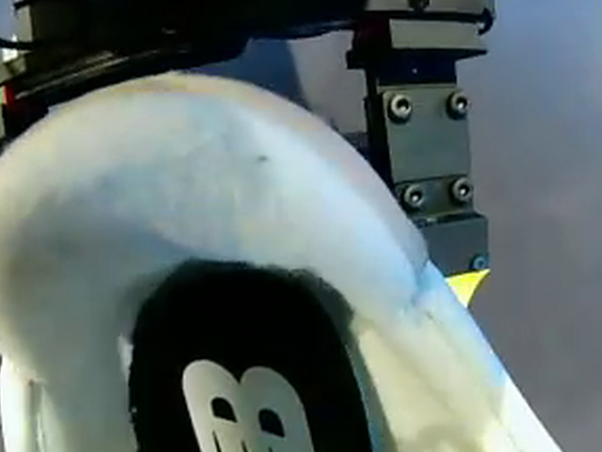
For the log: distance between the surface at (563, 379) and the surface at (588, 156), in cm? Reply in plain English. Straight-line distance, the surface at (563, 379) to the surface at (588, 156): 10.8 centimeters.
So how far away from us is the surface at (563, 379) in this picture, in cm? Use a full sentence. The distance between the lens and the surface at (563, 379) is 13.7 centimeters.
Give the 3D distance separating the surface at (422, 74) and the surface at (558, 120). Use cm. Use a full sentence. The estimated distance from the surface at (558, 120) to the surface at (422, 74) is 13.6 centimeters.
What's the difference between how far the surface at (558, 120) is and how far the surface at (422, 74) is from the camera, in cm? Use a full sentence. The surface at (558, 120) is farther from the camera than the surface at (422, 74) by 9.5 centimeters.
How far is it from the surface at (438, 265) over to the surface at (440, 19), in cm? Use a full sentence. From the surface at (438, 265) to the surface at (440, 19) it is 5.2 centimeters.
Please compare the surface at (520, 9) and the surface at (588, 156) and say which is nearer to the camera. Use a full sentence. When the surface at (520, 9) and the surface at (588, 156) are compared by distance to the camera, the closer is the surface at (588, 156).
